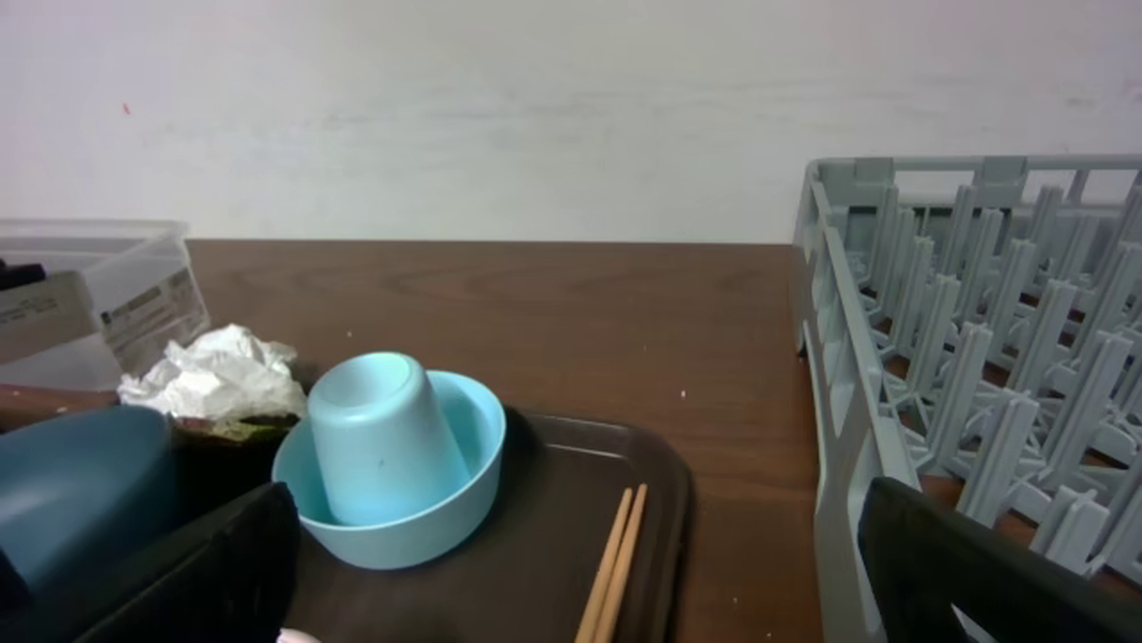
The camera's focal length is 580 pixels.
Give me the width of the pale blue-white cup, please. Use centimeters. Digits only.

6.1

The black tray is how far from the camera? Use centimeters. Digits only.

27.4

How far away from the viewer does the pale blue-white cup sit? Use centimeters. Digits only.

26.4

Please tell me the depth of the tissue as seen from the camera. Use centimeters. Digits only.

39.0

